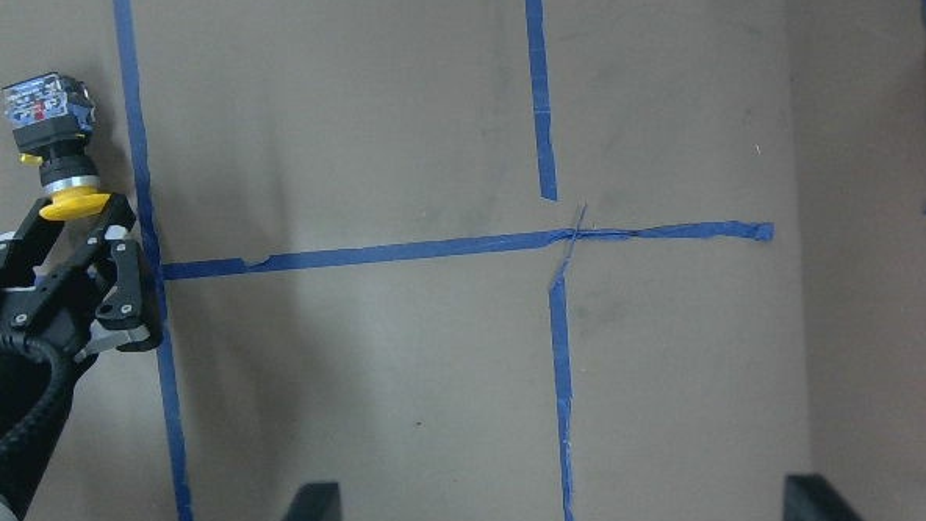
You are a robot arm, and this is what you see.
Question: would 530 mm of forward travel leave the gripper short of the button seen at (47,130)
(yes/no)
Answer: no

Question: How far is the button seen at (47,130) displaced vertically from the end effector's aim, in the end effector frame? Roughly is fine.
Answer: You need 90 mm up.

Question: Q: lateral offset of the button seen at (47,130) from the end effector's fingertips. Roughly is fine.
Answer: From here, 268 mm left.

